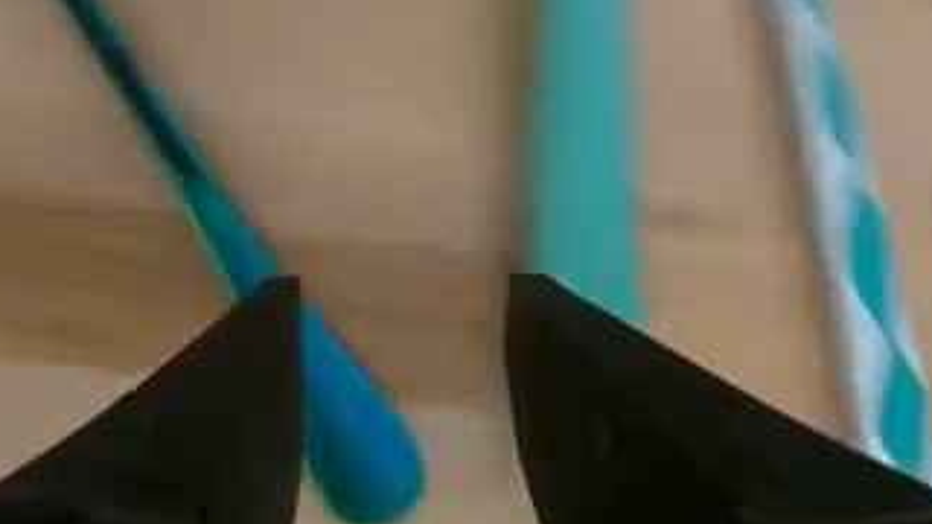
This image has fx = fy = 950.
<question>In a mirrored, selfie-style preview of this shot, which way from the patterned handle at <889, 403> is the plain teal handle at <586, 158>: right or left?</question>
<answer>right</answer>
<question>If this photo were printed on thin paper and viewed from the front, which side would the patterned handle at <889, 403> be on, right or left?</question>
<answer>right</answer>
